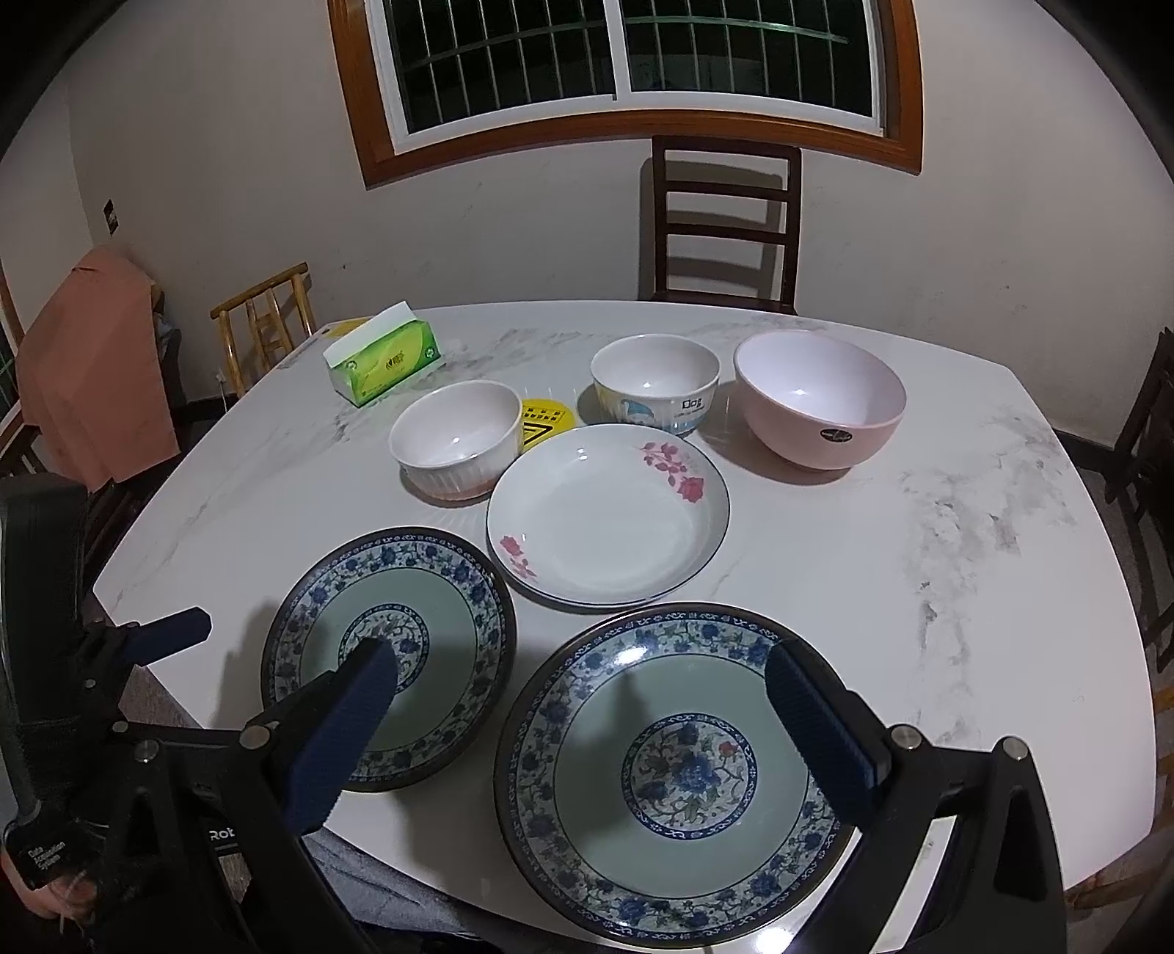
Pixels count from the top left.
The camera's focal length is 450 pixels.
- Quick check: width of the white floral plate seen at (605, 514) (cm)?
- 17.0 centimeters.
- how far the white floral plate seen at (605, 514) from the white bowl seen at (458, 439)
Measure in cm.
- 16.0 centimeters.
